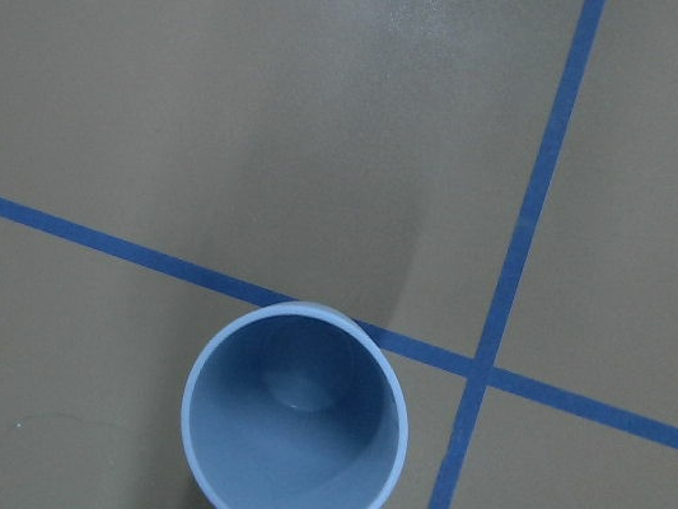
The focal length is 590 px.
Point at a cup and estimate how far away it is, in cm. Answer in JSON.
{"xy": [297, 420], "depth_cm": 29.6}
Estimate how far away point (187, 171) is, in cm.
32.0
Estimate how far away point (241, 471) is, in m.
0.232
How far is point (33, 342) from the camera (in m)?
0.322
